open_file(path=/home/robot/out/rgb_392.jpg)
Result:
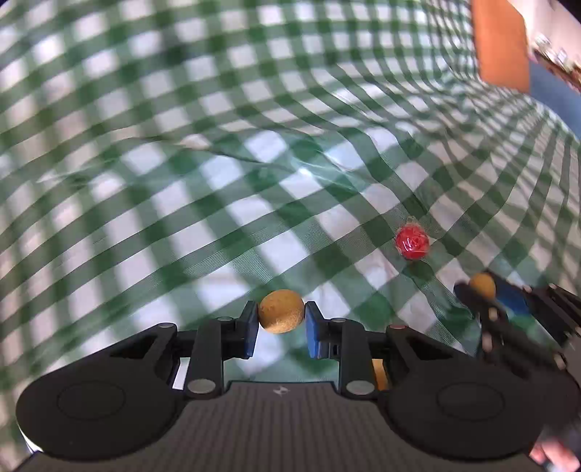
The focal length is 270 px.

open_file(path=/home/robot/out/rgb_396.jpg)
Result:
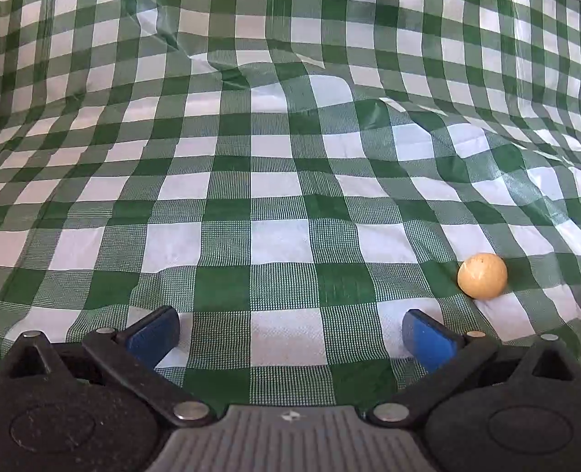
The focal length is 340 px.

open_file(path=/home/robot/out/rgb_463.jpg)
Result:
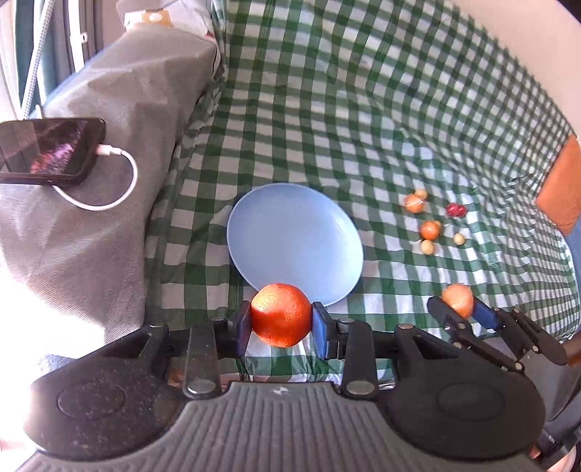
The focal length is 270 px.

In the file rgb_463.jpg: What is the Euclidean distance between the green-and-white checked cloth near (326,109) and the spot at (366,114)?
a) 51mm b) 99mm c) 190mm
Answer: b) 99mm
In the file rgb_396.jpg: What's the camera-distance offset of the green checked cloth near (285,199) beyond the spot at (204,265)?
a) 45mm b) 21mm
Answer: a) 45mm
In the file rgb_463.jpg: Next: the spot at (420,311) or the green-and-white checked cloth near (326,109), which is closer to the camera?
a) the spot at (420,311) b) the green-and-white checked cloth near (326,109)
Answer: a) the spot at (420,311)
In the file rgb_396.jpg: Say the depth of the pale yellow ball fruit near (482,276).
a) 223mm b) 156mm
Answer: b) 156mm
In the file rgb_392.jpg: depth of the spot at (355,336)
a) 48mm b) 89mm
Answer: b) 89mm
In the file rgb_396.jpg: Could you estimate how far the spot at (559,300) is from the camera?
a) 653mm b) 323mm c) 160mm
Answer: c) 160mm
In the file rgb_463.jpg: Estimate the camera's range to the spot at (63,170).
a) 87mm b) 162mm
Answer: b) 162mm
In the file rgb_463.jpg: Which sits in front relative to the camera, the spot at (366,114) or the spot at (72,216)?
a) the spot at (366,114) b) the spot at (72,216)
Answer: b) the spot at (72,216)
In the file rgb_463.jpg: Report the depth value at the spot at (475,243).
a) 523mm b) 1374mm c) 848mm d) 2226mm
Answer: a) 523mm
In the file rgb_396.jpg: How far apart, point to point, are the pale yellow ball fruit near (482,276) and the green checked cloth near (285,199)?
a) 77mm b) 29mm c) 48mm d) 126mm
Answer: d) 126mm
